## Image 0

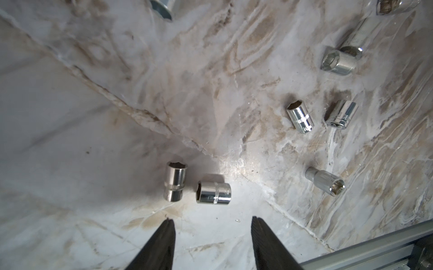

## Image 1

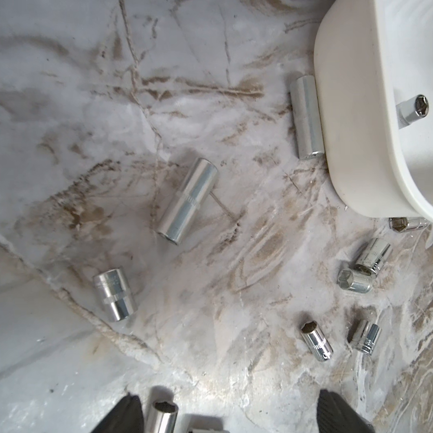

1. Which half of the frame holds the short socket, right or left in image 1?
Left
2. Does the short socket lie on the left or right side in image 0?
Right
